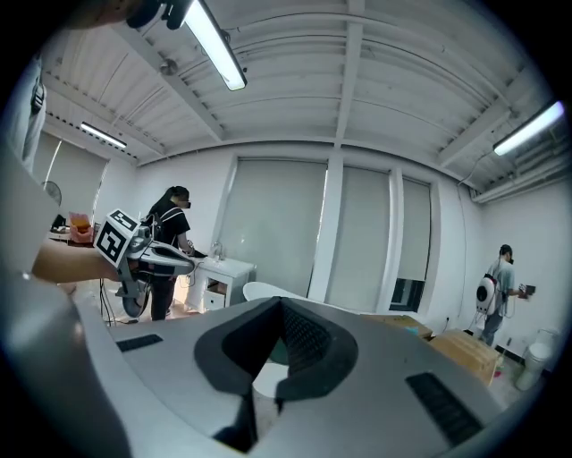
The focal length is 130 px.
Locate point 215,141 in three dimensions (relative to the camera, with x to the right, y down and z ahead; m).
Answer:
(-1.133, -1.441, 1.853)

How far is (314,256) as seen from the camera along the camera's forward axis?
1758 millimetres

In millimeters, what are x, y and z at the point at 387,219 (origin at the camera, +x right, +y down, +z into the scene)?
(1434, -136, 1622)

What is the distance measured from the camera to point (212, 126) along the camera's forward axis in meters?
1.553

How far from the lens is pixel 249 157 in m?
2.041

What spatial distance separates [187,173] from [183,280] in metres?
1.908

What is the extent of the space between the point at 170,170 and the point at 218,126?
5.092 feet

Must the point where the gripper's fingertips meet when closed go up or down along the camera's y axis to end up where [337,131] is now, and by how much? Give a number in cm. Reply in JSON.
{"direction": "up", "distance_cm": 123.7}

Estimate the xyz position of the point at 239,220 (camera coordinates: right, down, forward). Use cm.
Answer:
(-67.8, -13.4, 198.2)

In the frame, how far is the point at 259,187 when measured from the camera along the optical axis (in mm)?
1983

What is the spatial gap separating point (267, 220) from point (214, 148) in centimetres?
166.7

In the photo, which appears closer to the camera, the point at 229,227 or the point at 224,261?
the point at 224,261

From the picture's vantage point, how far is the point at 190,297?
1.293m

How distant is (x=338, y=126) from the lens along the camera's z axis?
4.245ft

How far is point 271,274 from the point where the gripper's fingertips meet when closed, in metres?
1.820

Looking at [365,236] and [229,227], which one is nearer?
[365,236]

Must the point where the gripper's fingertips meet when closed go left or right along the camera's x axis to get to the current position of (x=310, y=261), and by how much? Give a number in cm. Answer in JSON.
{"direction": "right", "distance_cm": 35.1}

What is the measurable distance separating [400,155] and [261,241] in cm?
230.2

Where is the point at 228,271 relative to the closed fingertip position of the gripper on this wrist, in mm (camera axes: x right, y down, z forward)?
(-569, 377, 1182)

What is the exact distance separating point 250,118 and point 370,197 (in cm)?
199.9

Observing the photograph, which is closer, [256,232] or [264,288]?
[264,288]

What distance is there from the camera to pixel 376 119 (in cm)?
115.9

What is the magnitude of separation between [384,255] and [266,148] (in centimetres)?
228.4

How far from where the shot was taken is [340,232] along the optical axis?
1732 millimetres

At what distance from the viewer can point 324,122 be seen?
1.448m
